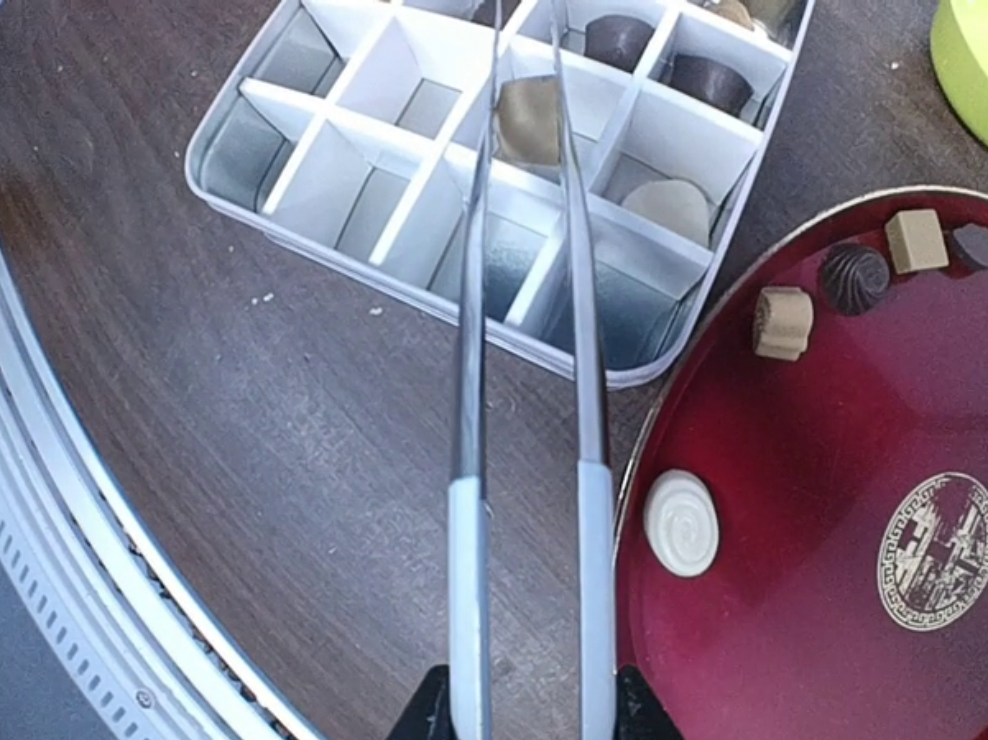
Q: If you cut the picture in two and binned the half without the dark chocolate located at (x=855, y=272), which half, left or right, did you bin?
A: left
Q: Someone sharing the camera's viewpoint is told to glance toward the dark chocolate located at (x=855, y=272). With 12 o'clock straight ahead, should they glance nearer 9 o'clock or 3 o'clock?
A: 3 o'clock
